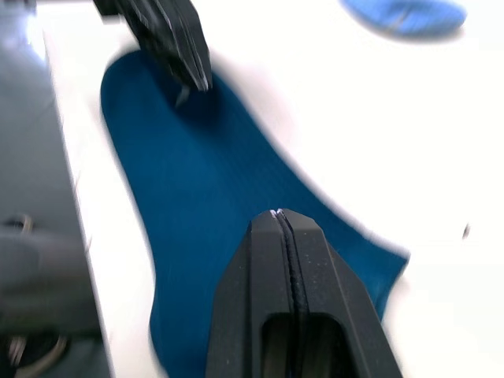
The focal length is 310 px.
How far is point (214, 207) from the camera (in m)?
0.143
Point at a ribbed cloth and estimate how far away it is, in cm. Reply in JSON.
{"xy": [203, 171], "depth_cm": 15.5}
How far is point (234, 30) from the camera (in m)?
0.246
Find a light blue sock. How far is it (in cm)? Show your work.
Position in the image: (399, 17)
Opposite edges: (361, 18), (465, 18)
Span in pixels = 465 - 361 = 104 px
True span: about 8.1 cm
Distance = focal length * true span / span in pixels = 310 * 8.1 / 104 = 24.1 cm
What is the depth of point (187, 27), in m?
0.147
